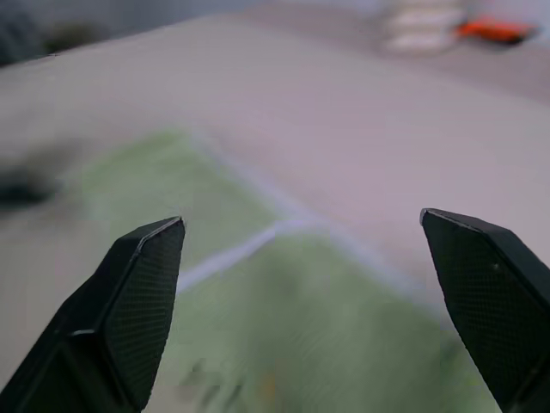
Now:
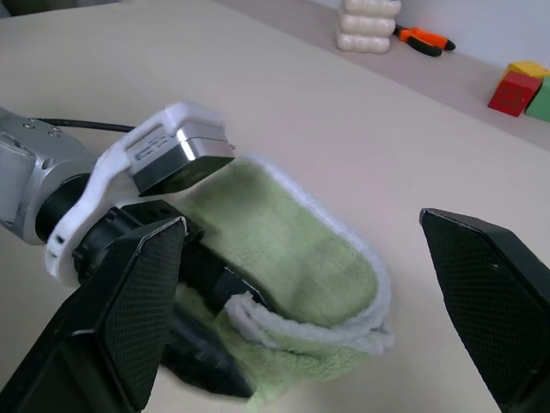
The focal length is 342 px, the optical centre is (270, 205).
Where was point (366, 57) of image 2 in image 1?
[427, 58]
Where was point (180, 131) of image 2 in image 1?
moved
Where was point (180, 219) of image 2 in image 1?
on the gripper
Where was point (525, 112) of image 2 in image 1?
out of view
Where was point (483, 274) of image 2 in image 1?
on the gripper
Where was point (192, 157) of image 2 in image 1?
moved
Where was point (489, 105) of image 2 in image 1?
out of view
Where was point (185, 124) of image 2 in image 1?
moved
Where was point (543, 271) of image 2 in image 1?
on the gripper
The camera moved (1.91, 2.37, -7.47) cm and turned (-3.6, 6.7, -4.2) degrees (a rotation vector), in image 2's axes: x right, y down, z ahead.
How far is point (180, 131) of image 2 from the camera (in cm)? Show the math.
In image 1: it moved, so can't triangulate
Depth by eye: about 15.0 cm
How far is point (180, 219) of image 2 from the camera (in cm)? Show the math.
In image 1: it moves with the camera, so can't triangulate
Depth by eye: about 10.2 cm
